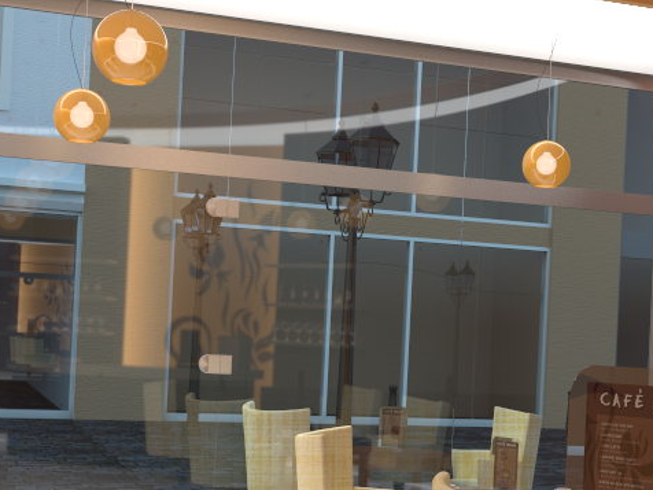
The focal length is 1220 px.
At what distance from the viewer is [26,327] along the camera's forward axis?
7459 millimetres

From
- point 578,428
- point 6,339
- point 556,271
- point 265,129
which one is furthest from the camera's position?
point 556,271

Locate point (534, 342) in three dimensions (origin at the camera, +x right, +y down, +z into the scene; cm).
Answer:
(146, 68, 846)

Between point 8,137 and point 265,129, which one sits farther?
point 265,129

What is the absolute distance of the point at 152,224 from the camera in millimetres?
7721

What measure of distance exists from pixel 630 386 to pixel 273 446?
6358 mm

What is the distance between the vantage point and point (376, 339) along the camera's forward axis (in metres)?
8.12

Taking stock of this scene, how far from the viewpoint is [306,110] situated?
26.4 ft

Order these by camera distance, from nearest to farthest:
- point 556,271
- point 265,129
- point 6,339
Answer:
point 6,339, point 265,129, point 556,271

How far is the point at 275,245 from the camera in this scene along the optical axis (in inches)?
313

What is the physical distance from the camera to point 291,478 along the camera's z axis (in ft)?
25.9

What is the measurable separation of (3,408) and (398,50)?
136 inches

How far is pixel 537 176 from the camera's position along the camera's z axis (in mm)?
7409

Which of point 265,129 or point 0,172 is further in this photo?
point 265,129

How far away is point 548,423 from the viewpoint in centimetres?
846

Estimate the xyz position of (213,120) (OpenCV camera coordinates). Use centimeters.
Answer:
(-71, -79, 787)

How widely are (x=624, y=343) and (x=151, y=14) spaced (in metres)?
3.99

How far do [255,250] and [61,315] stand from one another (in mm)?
1286

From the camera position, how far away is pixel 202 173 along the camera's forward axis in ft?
25.7

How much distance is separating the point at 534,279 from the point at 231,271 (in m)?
2.17

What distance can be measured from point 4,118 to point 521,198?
136 inches

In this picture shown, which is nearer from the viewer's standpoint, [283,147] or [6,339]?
[6,339]

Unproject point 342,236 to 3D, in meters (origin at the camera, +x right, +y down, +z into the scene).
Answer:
(0.11, -0.05, 8.09)
